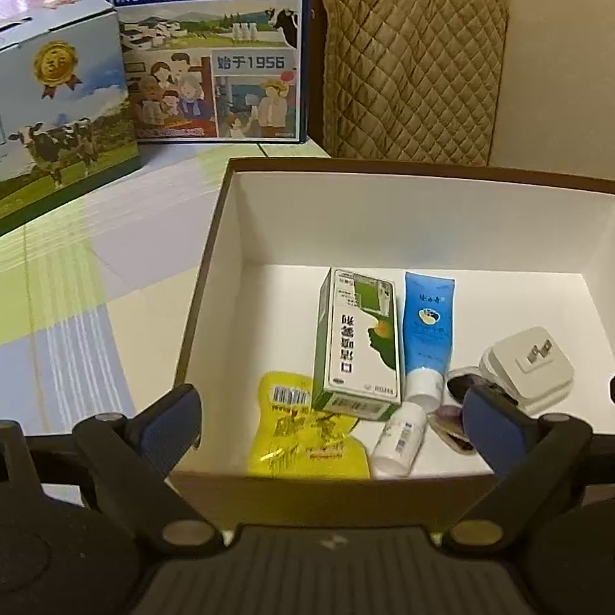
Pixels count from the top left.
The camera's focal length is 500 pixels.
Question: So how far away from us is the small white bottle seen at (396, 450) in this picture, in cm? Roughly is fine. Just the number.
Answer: 31

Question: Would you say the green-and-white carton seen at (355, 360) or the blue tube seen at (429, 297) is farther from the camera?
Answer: blue tube

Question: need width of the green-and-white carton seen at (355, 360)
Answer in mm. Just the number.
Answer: 60

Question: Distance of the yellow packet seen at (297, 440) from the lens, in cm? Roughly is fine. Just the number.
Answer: 31

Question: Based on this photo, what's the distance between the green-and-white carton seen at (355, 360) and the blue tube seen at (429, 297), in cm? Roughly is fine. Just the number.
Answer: 12

